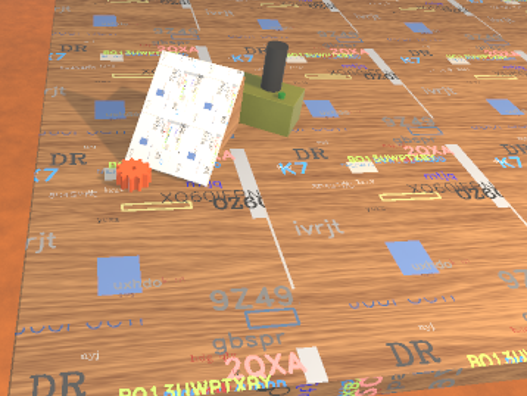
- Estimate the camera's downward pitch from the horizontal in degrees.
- About 38 degrees.
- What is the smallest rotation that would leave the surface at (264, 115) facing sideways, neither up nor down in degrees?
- About 0 degrees.
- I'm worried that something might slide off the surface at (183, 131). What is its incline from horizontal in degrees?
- About 48 degrees.
